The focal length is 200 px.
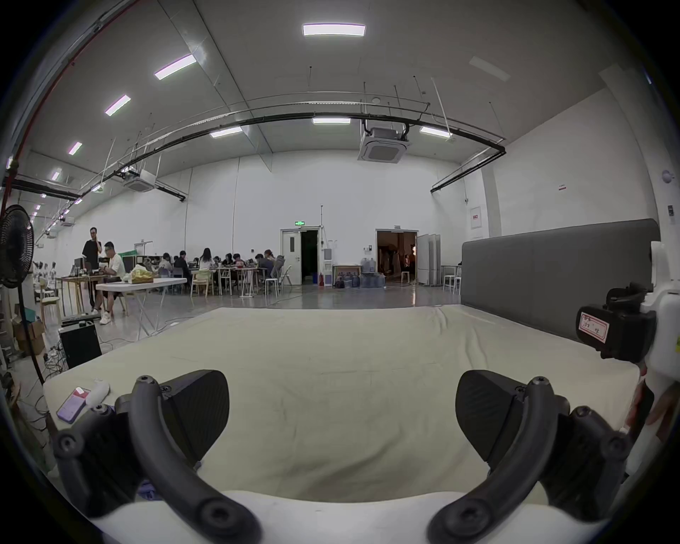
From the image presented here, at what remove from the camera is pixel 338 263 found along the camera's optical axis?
23.733ft

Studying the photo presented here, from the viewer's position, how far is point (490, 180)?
6.084 meters

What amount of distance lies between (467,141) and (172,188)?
38.581 feet

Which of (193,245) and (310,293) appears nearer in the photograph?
(310,293)

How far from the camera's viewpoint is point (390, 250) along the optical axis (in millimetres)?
7996

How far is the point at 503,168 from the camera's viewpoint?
18.018 ft

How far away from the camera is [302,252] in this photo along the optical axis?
742.0 centimetres

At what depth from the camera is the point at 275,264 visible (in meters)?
5.239

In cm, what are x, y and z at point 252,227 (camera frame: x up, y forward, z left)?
(170.3, 698.9, 328.4)

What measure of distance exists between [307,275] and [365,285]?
228.7 centimetres

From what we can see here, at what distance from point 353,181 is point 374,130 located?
12.328 feet

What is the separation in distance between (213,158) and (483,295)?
9474 millimetres

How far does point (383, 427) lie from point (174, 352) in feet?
2.585

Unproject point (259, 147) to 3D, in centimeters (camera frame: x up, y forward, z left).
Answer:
(413.2, 551.1, 269.0)

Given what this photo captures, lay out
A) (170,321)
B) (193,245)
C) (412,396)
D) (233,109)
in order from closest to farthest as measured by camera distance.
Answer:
(412,396) < (170,321) < (233,109) < (193,245)

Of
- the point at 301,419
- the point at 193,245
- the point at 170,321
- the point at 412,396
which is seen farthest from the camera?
the point at 193,245

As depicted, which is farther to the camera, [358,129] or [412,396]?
[358,129]

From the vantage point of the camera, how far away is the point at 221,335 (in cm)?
85.2

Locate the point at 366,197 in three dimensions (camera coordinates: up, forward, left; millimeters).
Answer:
(2842, 7210, -964)

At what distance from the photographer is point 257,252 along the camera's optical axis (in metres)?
7.036

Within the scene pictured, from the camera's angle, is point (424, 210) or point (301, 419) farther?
point (424, 210)

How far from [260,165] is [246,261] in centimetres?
412.0

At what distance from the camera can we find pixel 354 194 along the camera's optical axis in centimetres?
718.1
